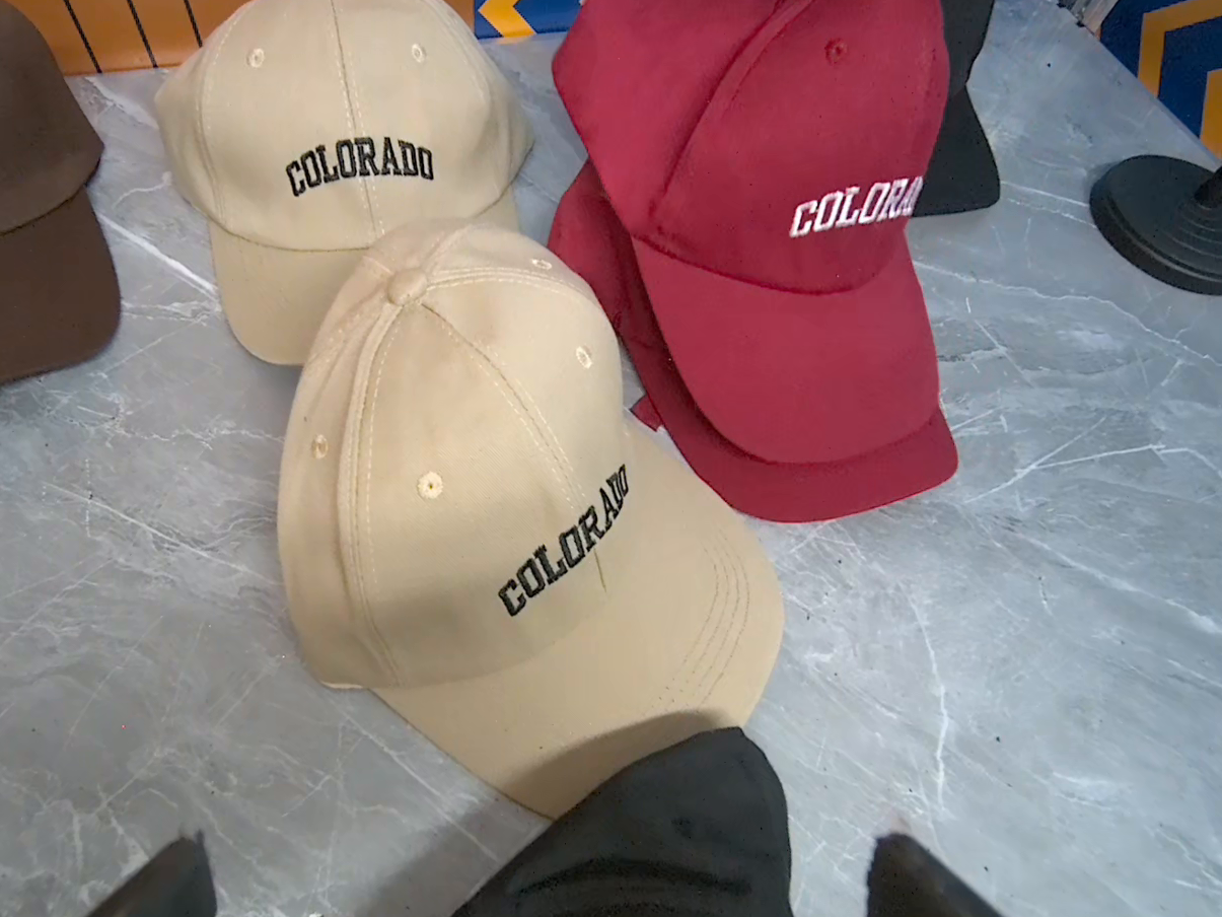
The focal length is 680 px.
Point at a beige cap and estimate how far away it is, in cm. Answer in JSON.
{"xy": [339, 117], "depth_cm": 34.7}
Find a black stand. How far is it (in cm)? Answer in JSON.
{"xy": [1177, 218], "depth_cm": 45.6}
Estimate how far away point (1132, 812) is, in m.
0.30
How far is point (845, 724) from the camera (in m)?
0.31
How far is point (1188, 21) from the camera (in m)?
0.59
